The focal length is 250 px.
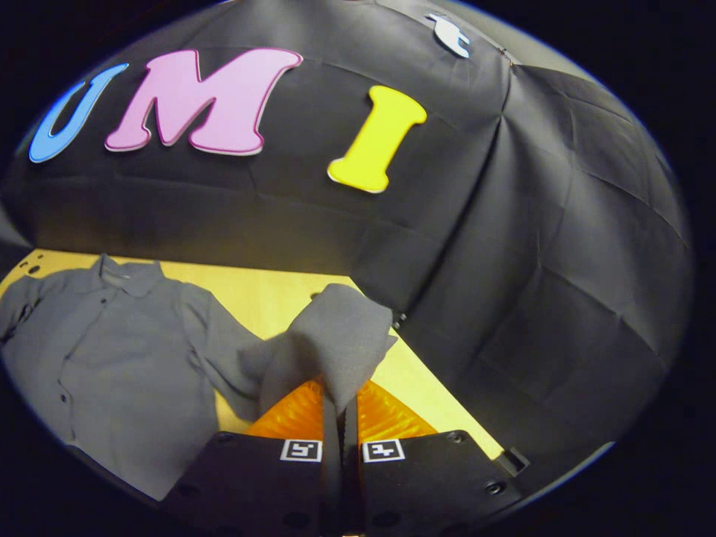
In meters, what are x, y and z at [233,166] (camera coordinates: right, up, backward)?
(-0.249, 0.241, -0.403)

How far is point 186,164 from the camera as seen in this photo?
1.152 ft

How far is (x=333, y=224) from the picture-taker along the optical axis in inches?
23.93

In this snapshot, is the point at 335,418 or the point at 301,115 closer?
the point at 335,418

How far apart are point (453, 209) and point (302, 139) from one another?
18.67 inches

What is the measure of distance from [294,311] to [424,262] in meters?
0.43

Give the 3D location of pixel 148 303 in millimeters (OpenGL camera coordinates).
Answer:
(-406, -74, -328)

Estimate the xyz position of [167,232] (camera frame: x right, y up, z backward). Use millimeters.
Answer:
(-448, 103, -431)

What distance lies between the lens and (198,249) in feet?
1.64

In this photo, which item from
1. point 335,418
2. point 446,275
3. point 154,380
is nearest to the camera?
point 335,418

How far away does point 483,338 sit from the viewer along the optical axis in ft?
1.94

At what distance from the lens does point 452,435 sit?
0.205 ft

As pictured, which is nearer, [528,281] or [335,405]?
[335,405]

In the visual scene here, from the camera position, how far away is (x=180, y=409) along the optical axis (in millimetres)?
182

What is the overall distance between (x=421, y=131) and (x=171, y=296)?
70.1 centimetres

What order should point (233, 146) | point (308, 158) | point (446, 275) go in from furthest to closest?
point (446, 275) > point (308, 158) > point (233, 146)

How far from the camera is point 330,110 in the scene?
39.4 cm

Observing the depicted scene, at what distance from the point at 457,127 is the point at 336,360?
68.4cm

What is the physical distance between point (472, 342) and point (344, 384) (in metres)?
0.63

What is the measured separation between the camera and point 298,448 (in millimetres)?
58

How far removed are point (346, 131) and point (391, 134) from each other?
109 millimetres

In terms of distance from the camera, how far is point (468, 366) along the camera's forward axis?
1.993 feet

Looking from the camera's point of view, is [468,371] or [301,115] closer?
[301,115]
